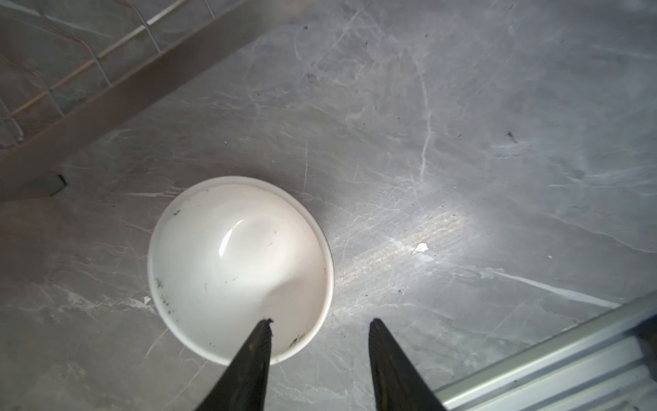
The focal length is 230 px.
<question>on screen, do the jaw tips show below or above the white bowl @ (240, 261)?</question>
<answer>below</answer>
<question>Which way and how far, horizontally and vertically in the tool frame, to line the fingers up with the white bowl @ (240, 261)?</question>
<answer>71 mm to the left and 47 mm down</answer>
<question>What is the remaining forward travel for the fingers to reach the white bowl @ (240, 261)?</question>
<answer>95 mm</answer>
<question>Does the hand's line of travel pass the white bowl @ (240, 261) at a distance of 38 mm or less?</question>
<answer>no</answer>
